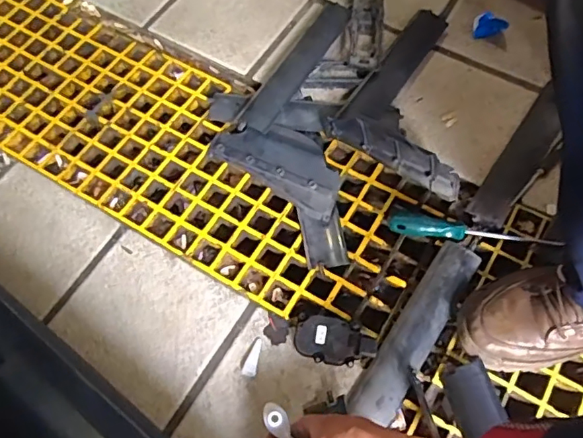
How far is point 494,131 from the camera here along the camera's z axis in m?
0.76

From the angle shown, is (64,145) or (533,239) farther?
(64,145)

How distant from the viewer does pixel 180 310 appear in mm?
649

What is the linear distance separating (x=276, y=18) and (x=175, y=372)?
595mm

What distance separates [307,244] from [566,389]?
34.9 centimetres

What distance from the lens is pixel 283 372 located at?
0.62 metres

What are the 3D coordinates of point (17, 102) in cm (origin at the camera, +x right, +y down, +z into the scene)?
(-43.3, -18.4, 81.8)

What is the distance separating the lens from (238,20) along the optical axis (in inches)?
34.50

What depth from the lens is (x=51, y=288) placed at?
2.194 feet

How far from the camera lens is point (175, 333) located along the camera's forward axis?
0.64 meters

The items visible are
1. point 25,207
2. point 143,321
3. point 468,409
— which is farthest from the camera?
point 25,207

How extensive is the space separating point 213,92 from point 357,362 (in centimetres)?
46.8

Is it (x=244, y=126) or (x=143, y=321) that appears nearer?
(x=143, y=321)

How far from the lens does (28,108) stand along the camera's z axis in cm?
81.0

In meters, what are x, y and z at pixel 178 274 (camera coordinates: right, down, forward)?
(-0.147, 0.072, 0.673)

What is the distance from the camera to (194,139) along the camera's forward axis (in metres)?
0.77

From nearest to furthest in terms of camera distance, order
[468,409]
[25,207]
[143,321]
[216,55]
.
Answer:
[468,409]
[143,321]
[25,207]
[216,55]

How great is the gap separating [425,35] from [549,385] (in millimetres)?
551

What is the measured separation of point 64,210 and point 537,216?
64.4 cm

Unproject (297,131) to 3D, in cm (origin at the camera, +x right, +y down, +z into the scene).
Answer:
(0.8, -12.7, 75.7)

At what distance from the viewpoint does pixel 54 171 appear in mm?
767

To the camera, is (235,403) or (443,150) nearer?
(235,403)

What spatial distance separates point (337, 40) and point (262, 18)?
140 millimetres
